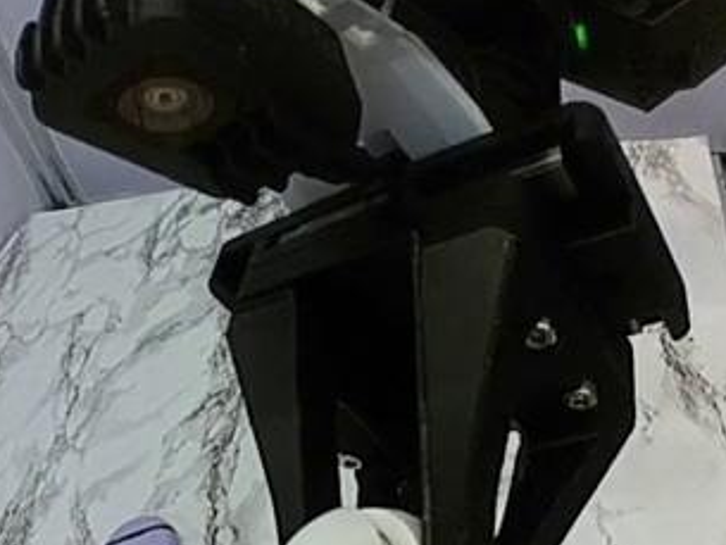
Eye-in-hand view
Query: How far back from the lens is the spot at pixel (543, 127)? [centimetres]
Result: 15.5
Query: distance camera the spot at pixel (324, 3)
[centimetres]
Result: 13.6
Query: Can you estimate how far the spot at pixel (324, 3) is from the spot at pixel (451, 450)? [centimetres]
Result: 8.0
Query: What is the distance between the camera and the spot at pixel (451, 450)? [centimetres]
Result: 12.9
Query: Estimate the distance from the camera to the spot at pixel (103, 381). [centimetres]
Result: 58.7
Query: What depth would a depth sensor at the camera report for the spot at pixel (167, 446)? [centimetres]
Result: 51.7
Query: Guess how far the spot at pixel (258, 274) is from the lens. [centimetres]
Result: 17.7
